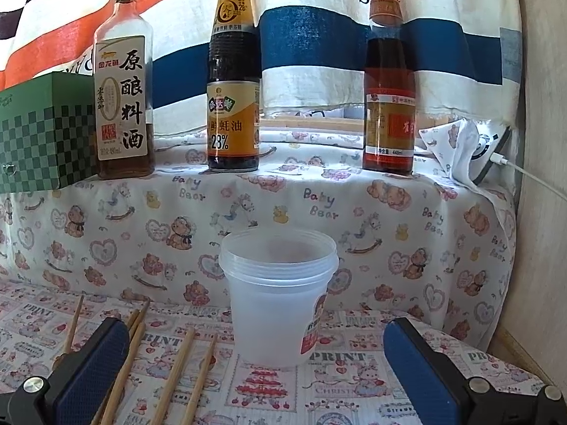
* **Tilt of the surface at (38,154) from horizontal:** 86°
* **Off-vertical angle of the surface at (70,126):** 0°
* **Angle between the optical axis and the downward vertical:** 76°
